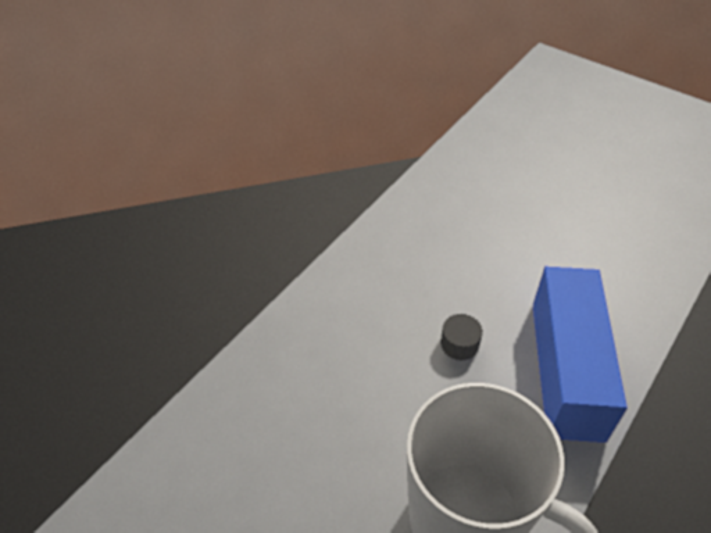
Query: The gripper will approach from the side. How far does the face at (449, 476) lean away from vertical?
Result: 90°.
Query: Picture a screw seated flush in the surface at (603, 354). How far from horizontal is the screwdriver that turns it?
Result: 90°.
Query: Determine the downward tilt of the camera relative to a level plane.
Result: 49°.
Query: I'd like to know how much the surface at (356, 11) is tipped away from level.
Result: 90°.
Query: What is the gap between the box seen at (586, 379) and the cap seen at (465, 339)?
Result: 40 mm.
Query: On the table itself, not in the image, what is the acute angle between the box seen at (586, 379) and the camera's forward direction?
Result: 5°.
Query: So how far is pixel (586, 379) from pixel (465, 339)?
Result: 85 mm.
